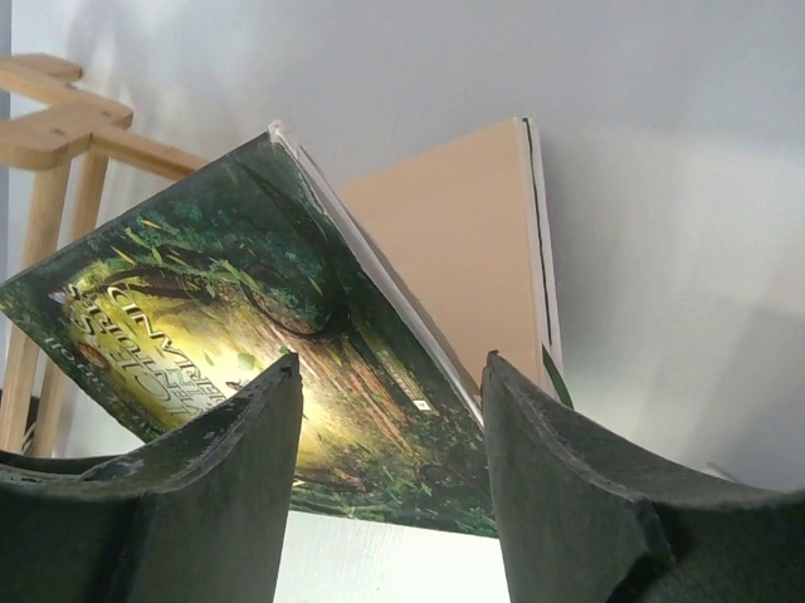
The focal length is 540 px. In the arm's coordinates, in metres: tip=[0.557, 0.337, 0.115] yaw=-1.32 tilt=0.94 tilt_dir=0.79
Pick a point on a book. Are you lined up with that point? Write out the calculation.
Book: pixel (449, 207)
Where the gripper would land if lowered straight down: (395, 361)
Gap right in the image: about -0.027 m, ignoring height (the point only appears right of the landing spot because of the viewpoint)
Gap up in the image: about 0.045 m
Image right, in the arm's axes = (cos(yaw), sin(yaw)) = (cos(-1.32), sin(-1.32)) = (0.248, -0.969)
Image up, in the arm's axes = (-sin(yaw), cos(yaw)) = (0.969, 0.248)
Move = gap right * image right + gap up * image up = -0.027 * (0.248, -0.969) + 0.045 * (0.969, 0.248) = (0.037, 0.037) m
Goal = tip + move = (0.557, 0.337) + (0.037, 0.037) = (0.594, 0.374) m
Length of the move = sqrt(0.037^2 + 0.037^2) = 0.052 m
Lined up (within 0.02 m)? 0.052 >= 0.02, so no
